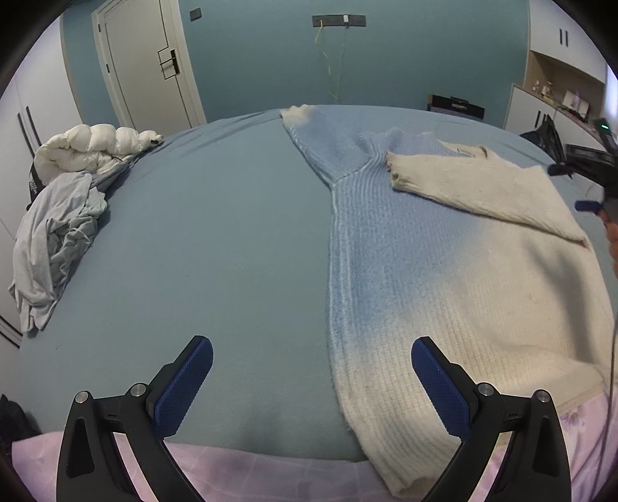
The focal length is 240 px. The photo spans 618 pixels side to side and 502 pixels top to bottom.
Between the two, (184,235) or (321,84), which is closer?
(184,235)

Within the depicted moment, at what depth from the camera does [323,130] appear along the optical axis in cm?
45.7

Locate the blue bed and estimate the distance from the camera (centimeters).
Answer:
[201, 247], 32.3 centimeters

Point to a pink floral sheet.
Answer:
[270,475]

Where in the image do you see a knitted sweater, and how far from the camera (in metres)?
(444, 278), 0.247 metres

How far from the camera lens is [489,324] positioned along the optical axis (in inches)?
8.04

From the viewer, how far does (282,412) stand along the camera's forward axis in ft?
0.606

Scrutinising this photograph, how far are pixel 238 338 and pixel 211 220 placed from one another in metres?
0.212

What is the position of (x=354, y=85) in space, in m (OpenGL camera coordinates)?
(0.288, 1.215, -1.247)

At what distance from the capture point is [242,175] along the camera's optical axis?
43.3 cm

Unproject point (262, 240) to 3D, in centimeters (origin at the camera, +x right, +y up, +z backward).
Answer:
(-6.6, 3.5, -31.7)

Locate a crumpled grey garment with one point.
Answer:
(58, 239)

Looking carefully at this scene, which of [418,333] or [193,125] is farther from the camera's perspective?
[193,125]

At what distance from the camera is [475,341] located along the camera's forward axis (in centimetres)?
19.1

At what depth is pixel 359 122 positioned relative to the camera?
1.835ft

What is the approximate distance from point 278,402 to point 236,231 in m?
0.240

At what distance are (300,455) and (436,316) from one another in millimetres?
189

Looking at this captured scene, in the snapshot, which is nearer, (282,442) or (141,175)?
(282,442)

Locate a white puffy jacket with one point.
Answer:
(89, 147)

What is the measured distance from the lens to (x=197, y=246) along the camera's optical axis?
0.326m

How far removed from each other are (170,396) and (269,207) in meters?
0.325

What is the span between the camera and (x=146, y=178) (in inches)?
20.31
